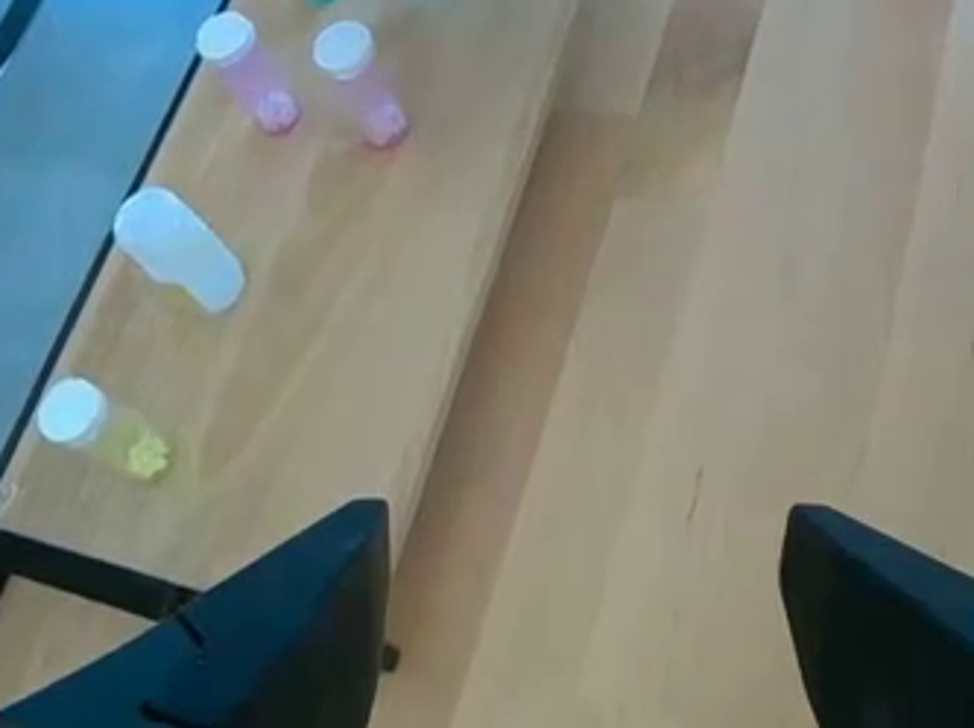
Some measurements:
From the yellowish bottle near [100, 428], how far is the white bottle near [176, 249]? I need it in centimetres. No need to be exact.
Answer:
8 centimetres.
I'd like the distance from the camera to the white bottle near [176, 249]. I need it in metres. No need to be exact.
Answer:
0.40 metres.
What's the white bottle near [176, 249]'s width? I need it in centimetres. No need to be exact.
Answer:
3 centimetres.
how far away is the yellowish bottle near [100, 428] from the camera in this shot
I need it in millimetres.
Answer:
376 millimetres.
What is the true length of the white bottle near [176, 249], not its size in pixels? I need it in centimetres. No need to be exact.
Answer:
7 centimetres.
